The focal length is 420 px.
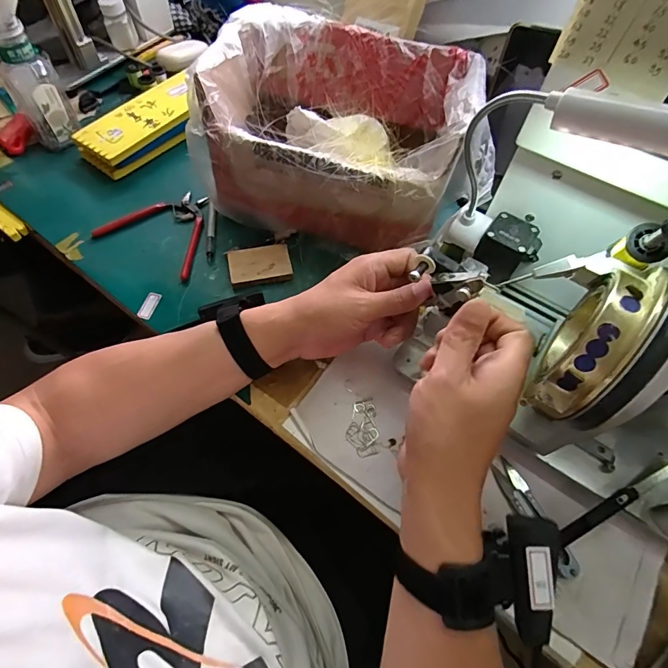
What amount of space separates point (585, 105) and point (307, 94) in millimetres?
350

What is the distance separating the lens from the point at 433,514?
261 mm

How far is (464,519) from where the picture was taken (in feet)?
0.84

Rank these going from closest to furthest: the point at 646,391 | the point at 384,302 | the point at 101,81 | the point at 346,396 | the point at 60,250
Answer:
the point at 646,391 < the point at 384,302 < the point at 346,396 < the point at 60,250 < the point at 101,81

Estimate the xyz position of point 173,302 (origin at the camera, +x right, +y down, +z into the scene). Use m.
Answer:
(-0.184, -0.036, 0.471)

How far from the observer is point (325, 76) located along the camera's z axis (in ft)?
1.62

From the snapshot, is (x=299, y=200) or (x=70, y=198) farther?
(x=70, y=198)

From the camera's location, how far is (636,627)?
0.34m

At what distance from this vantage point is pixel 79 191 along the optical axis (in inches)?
21.21

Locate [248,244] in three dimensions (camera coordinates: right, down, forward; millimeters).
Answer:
(-105, -109, 506)

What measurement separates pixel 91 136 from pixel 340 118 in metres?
0.34

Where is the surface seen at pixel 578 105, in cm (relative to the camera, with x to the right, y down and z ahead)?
(13.9, -13.1, 24.6)

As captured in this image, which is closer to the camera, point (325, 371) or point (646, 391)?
point (646, 391)

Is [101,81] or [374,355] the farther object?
[101,81]

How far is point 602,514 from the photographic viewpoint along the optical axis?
1.201 ft

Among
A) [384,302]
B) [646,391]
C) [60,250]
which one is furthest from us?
[60,250]

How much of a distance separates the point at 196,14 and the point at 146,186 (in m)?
0.40

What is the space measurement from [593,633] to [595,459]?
0.441 feet

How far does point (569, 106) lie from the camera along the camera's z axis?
0.25 m

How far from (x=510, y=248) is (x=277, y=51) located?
13.65 inches

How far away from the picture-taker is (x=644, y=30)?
0.25m

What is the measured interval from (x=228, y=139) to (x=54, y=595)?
40.8cm

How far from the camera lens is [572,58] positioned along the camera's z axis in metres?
0.28
